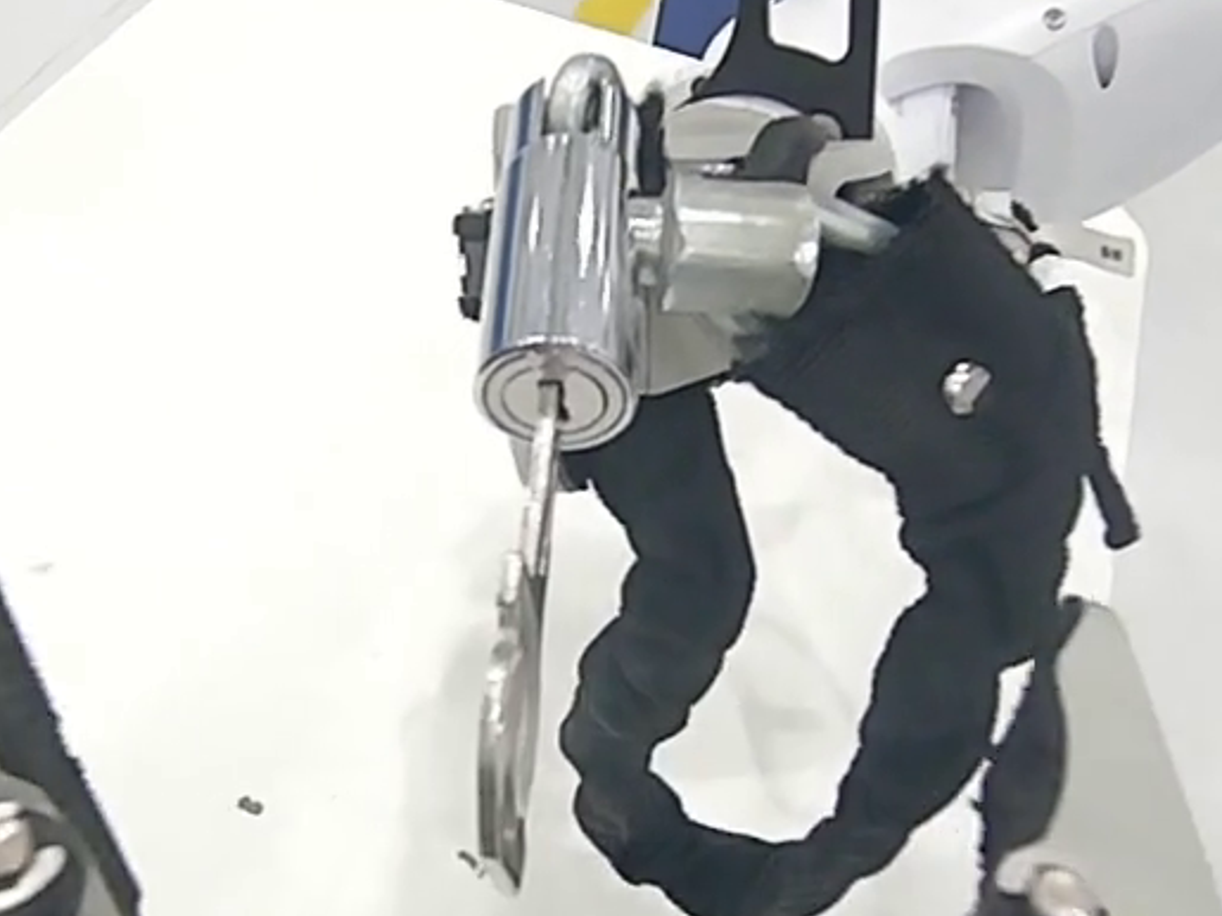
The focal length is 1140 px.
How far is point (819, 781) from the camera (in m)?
0.427
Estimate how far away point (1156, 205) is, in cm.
168.7
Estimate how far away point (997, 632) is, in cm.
17.8
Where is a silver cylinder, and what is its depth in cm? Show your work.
Location: (558, 293)
Edge pixels: (489, 244), (631, 257)
Size in pixels = sqrt((631 - 489)^2 + (257 - 244)^2) = 143 px
Real size ≈ 1.7 cm
Distance = focal length * real size / size in pixels = 1140 * 1.7 / 143 = 13.6 cm
